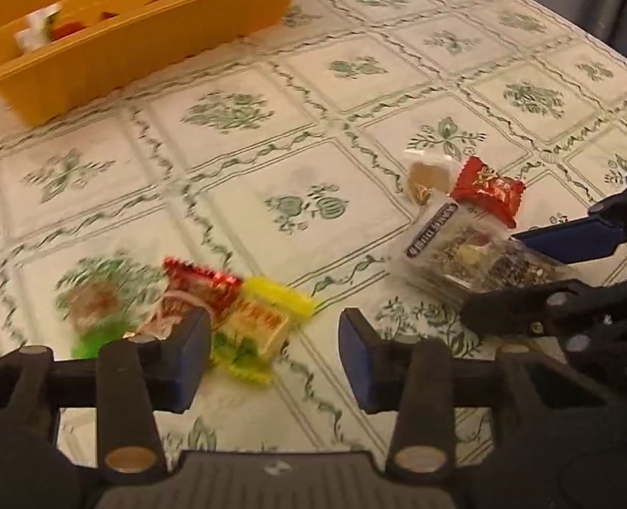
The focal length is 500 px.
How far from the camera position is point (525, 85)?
13.10 inches

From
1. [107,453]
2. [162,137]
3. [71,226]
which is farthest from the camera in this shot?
[162,137]

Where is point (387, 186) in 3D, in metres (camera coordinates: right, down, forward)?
(0.039, -0.035, 0.258)

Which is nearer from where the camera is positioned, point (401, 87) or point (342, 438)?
point (342, 438)

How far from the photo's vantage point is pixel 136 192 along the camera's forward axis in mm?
243

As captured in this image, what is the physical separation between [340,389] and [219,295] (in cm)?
6.1

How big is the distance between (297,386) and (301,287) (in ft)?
0.15

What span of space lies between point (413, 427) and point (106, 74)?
28.1 cm

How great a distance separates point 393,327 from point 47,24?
30.8 centimetres

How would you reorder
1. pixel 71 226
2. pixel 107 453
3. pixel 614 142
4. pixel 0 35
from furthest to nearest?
pixel 0 35
pixel 614 142
pixel 71 226
pixel 107 453

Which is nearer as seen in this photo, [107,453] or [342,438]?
[107,453]

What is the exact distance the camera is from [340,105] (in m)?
0.30

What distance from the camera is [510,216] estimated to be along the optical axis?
23.6 centimetres

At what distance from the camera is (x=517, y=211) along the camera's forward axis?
0.25 metres

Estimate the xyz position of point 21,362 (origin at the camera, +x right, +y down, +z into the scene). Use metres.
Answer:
(-0.055, 0.023, 0.082)

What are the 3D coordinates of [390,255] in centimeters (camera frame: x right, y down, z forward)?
(3.6, 0.1, 22.9)

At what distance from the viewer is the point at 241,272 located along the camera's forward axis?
0.721 feet

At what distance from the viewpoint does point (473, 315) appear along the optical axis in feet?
0.63

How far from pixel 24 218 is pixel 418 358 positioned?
0.22 m

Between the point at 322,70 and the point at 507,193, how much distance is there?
0.509 ft

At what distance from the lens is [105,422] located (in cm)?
6.9

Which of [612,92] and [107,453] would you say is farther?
[612,92]

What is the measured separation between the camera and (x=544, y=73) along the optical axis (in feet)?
1.14
